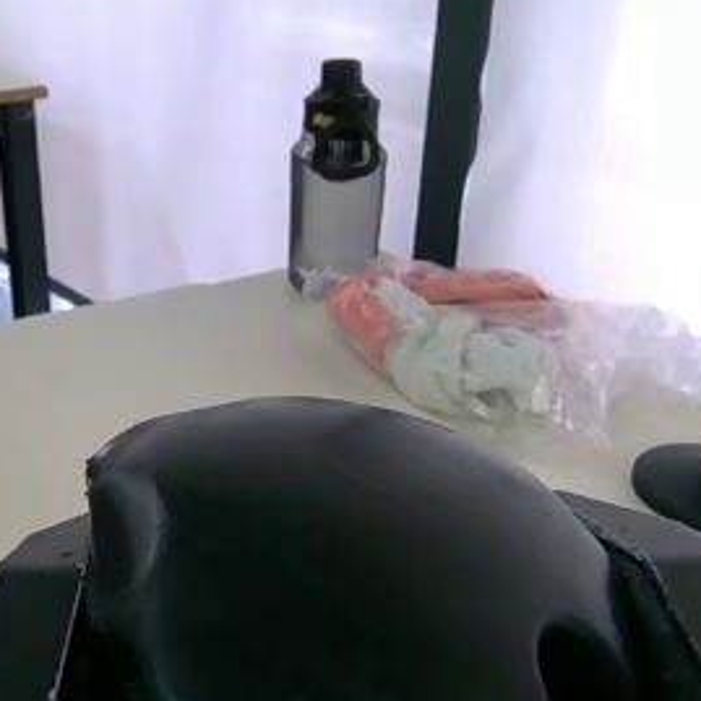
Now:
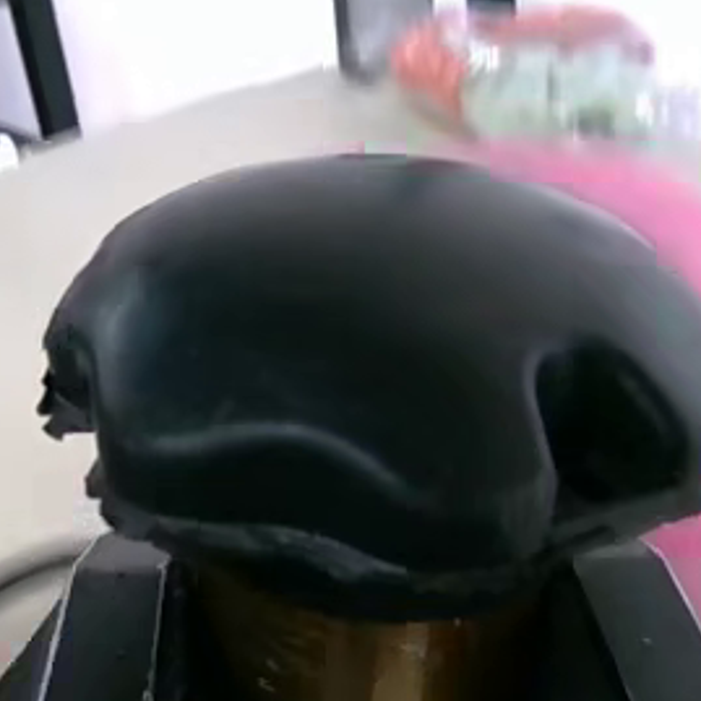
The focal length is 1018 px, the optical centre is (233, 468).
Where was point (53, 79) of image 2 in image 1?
[28, 221]
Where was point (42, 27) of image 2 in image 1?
[25, 169]
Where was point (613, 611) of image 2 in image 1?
on the gripper
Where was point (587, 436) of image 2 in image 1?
on the gripper
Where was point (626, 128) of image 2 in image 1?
[526, 409]
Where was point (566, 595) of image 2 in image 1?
on the gripper
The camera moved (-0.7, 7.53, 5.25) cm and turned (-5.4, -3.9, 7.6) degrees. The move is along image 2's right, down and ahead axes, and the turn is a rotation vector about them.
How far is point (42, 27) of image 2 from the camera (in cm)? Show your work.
Match in image 1: (25, 169)
Lens distortion: small
Corrected for the turn = (25, 169) rotated by (5.4, 3.9, -7.6) degrees = (46, 93)
Shift in y = 93 − 27 = 66 px
Pixels from centre = 93 − 468 = -375 px
Depth = (focal length × move down − pixels from centre × move ahead) ÷ shift = (1018 × 7.53 − (-375) × 5.25) ÷ 66 = (7665.54 − (-1968.75)) ÷ 66 = 9634.29 ÷ 66 = 146.0 cm
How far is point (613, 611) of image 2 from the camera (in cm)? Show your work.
Match in image 1: it moves with the camera, so can't triangulate
Estimated depth ≈ 7.2 cm
